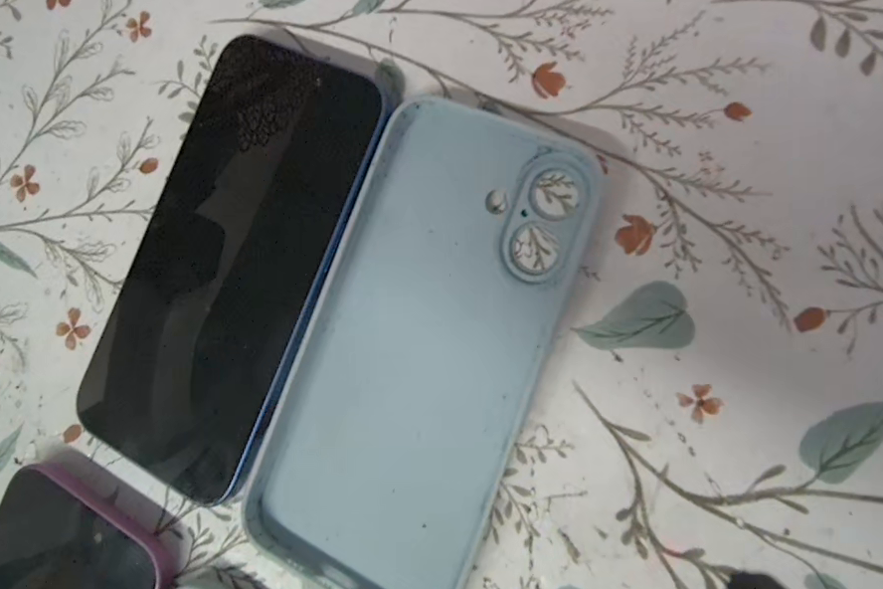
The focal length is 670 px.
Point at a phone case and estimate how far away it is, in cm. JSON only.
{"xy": [453, 271], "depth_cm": 22.1}
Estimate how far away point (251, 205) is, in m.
0.24
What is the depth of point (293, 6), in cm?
25.5
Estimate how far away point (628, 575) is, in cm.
19.4
